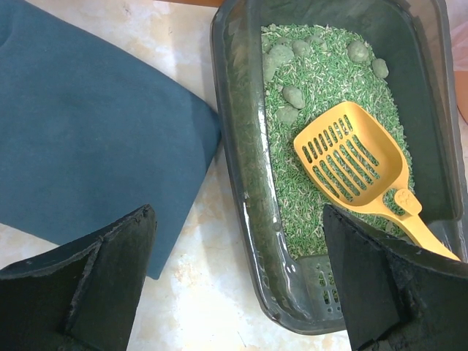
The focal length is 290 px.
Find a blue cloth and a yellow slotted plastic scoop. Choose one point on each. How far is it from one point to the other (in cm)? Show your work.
Blue cloth: at (104, 138), depth ~ 27.1 cm
Yellow slotted plastic scoop: at (349, 156), depth ~ 33.4 cm
Gap across the image ~ 25.9 cm
Depth gap = 33.4 - 27.1 = 6.3 cm
Straight-line distance = sqrt(gap across the image**2 + depth gap**2) = sqrt(25.9**2 + 6.3**2) = 26.7 cm
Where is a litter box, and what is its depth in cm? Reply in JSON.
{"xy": [406, 32], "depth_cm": 34.0}
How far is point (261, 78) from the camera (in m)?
0.238
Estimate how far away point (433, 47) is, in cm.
30.6
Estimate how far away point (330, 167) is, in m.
0.324
